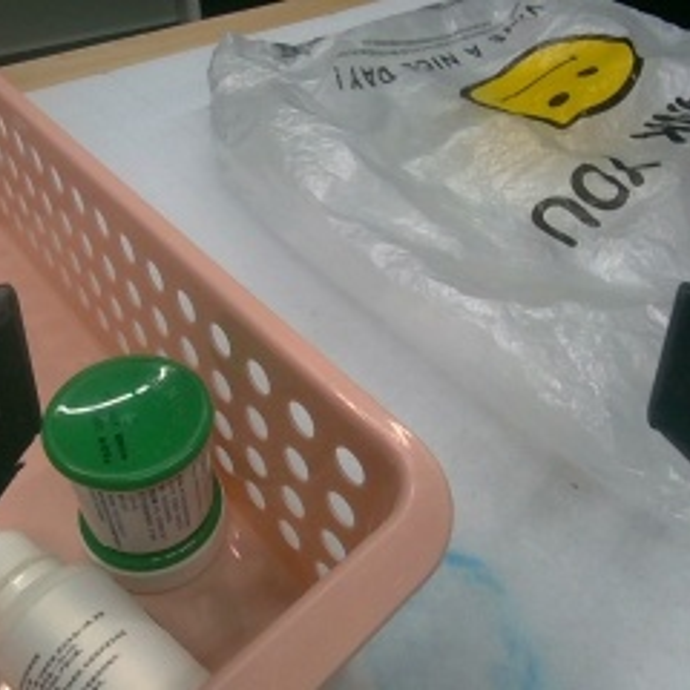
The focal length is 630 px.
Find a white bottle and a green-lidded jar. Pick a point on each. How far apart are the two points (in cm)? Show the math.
White bottle: pixel (79, 639), depth ~ 13.4 cm
Green-lidded jar: pixel (127, 409), depth ~ 14.9 cm
Offset across the image ~ 4.9 cm
Depth offset = 14.9 - 13.4 = 1.5 cm
Distance = sqrt(offset across the image**2 + depth offset**2) = sqrt(4.9**2 + 1.5**2) = 5.1 cm
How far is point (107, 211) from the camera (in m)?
0.172
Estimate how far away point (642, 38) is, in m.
0.391
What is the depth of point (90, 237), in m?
0.192
